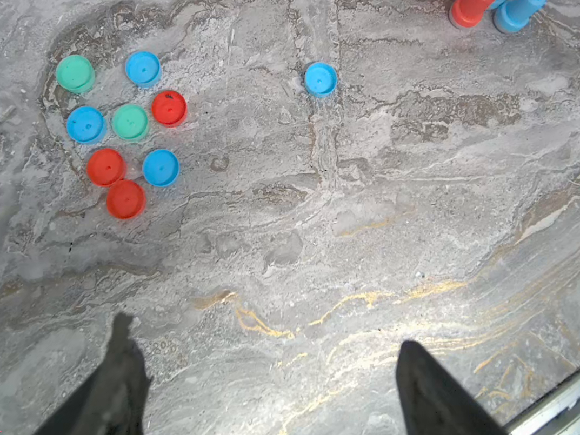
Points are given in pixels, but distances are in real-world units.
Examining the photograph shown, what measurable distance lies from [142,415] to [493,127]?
1.092ft

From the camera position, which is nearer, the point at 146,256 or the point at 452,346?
the point at 146,256

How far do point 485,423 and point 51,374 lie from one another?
263 mm

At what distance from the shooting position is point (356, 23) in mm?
296

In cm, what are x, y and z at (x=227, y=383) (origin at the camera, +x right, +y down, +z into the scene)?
(-4.3, 10.3, 26.5)

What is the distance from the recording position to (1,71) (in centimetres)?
25.1

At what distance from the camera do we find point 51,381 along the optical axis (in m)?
0.247

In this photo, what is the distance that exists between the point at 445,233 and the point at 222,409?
0.658 feet

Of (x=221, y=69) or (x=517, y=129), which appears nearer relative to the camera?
(x=221, y=69)

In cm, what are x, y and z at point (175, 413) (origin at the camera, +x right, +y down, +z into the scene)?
(-7.6, 11.8, 25.8)

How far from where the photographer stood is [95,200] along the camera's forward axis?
257mm

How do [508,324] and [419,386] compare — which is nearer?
[419,386]

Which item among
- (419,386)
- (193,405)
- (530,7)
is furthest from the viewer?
(530,7)

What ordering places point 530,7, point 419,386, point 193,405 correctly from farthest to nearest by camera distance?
point 530,7, point 193,405, point 419,386

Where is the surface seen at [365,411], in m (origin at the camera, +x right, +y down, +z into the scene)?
(0.051, 0.122, 0.278)

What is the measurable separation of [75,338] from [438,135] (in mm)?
303

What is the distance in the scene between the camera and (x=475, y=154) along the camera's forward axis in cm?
30.3

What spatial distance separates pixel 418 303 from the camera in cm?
28.8

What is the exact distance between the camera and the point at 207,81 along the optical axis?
27.5cm

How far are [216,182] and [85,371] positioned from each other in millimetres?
145

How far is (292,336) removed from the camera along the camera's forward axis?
27.3cm

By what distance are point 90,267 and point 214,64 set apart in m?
0.168

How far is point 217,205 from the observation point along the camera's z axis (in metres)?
0.270
